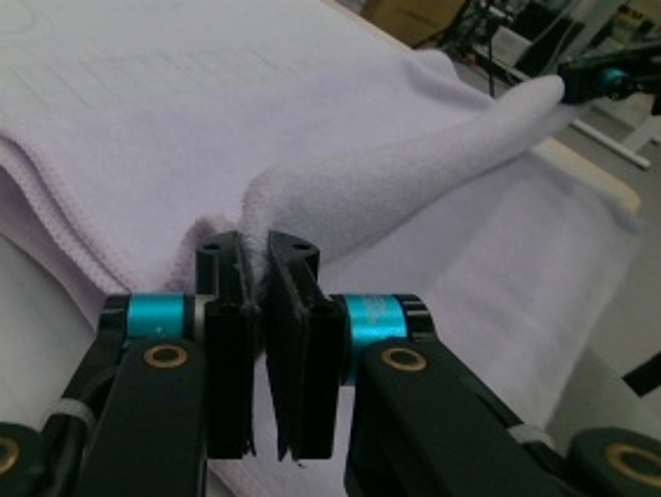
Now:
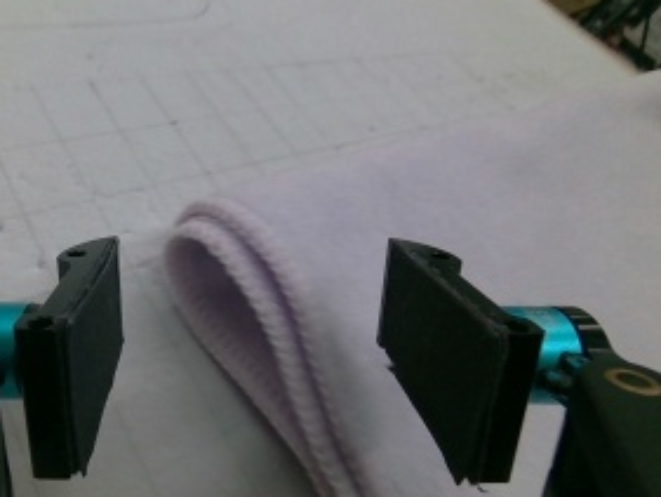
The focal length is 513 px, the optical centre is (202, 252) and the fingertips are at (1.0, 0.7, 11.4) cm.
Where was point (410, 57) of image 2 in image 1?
[213, 52]
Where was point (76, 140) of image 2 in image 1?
out of view
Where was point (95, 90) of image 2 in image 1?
out of view
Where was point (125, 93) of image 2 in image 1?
out of view
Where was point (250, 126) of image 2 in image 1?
[62, 101]
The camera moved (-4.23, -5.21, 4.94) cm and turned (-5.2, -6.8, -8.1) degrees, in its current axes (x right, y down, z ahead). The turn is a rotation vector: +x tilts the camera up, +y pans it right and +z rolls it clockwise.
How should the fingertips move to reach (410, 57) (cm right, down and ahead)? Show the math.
Match in image 1: (213, 52)
Lens distortion: small
Without the rotation = (213, 52) rotated by (5.2, 6.8, 8.1) degrees = (309, 1)
Parallax in x = 309 - 410 = -101 px
Pixels from centre = 309 - 202 = 107 px
Depth = (focal length * move right - pixels from centre * move ahead) / parallax = (513 * (-4.23) - 107 * 4.94) / (-101) = (-2169.99 - 528.58) / (-101) = -2698.57 / (-101) = 26.7 cm
Right of the camera = (x - centre x) * depth / focal length = (410 - 202) * 26.7 / 513 = 10.8 cm
Down from the camera = (y - centre y) * depth / focal length = (57 - 252) * 26.7 / 513 = -10.1 cm
Offset = (right, down, depth) - fingertips = (10.8, -10.1, 26.7) - (1.0, 0.7, 11.4) = (9.8, -10.8, 15.3) cm
Between the fingers? no
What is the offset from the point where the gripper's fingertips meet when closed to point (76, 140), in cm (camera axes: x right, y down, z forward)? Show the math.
Match in image 1: out of view, so can't triangulate
Estimated depth: about 15.4 cm
Right of the camera = (x - centre x) * depth / focal length = (76 - 202) * 15.4 / 513 = -3.8 cm
Down from the camera = (y - centre y) * depth / focal length = (140 - 252) * 15.4 / 513 = -3.4 cm
Offset = (right, down, depth) - fingertips = (-3.8, -3.4, 15.4) - (1.0, 0.7, 11.4) = (-4.8, -4.1, 4.0) cm
Between the fingers? no
